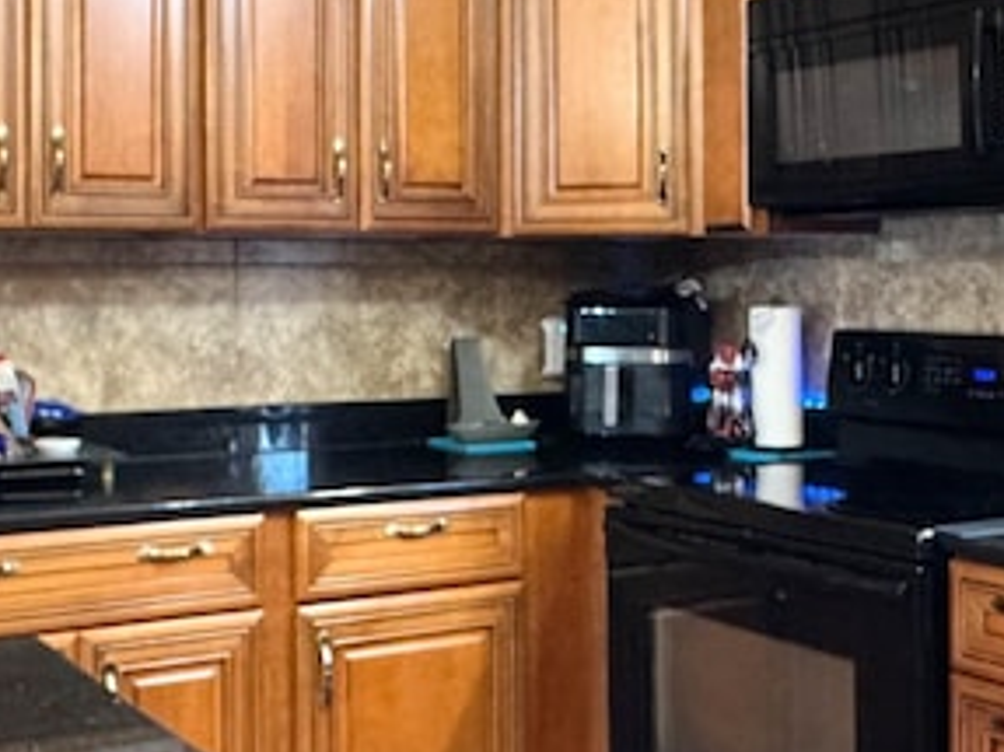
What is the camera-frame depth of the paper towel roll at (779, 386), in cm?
329.5
